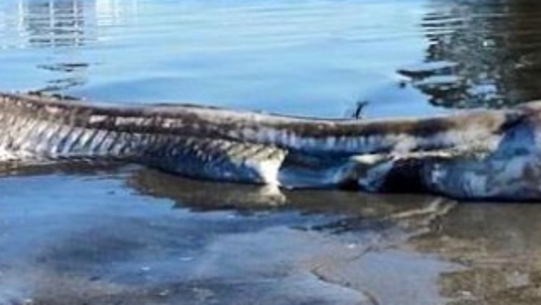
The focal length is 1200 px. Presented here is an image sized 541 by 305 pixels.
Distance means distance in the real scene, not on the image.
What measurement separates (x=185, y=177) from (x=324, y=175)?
25.2 inches

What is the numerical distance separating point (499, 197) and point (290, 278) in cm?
137

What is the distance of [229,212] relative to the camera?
14.9 feet

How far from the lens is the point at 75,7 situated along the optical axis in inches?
988

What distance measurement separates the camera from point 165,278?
3.57 metres

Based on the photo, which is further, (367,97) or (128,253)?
(367,97)

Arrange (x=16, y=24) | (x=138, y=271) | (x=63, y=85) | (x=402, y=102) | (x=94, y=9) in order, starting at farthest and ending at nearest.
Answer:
(x=94, y=9), (x=16, y=24), (x=63, y=85), (x=402, y=102), (x=138, y=271)

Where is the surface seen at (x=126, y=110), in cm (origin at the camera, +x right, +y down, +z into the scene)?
(-69, -20, 576)

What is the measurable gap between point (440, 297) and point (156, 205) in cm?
166

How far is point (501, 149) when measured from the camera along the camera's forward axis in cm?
463

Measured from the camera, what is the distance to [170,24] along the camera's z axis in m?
17.2

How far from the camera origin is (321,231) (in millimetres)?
4197

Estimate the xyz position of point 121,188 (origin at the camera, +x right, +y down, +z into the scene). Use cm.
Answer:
(-62, 15, 501)

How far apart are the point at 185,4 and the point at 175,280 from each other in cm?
2213

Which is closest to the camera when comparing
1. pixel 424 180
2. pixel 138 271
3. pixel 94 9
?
pixel 138 271

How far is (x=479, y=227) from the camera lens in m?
4.19

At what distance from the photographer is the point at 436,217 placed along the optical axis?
4375 mm

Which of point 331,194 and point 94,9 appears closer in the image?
point 331,194

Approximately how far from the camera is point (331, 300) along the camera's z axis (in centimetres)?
328

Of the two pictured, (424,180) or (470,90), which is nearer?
(424,180)

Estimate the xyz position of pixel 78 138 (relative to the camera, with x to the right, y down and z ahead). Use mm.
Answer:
(-904, -69, 5700)

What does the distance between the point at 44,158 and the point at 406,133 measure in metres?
1.78

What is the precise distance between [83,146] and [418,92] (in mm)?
2810
